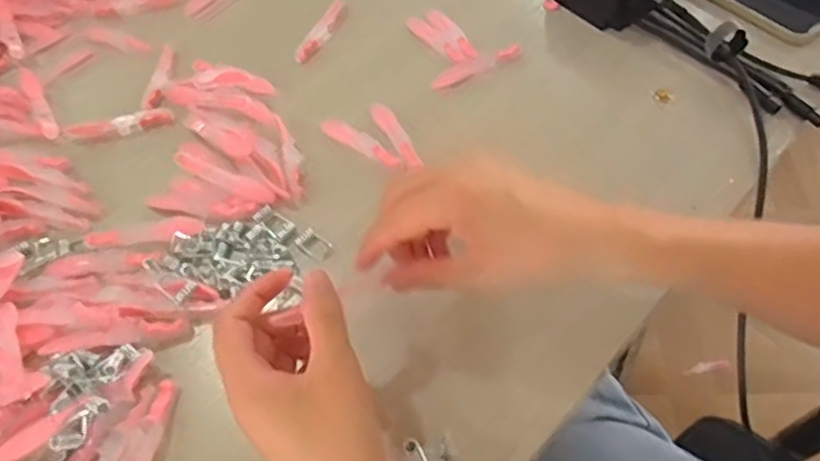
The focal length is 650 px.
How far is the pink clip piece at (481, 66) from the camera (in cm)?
51.6
